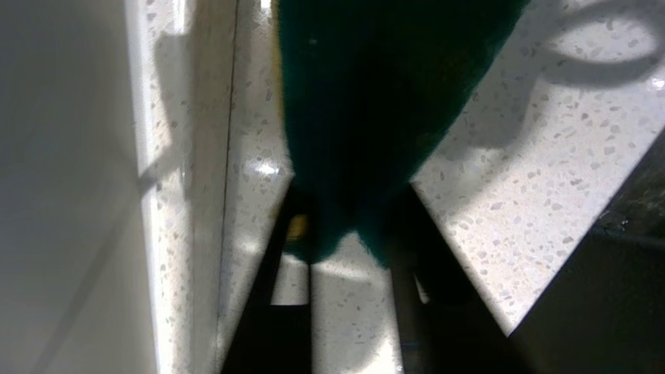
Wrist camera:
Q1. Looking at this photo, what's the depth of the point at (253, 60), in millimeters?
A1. 146mm.

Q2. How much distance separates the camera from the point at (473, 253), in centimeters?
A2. The depth is 18.1cm.

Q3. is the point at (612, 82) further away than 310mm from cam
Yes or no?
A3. no

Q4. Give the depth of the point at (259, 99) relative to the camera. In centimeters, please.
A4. 15.3cm, roughly.

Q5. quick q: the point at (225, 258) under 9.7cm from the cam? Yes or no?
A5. no

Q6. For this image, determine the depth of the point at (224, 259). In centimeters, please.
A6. The point at (224, 259) sits about 19.7cm away.

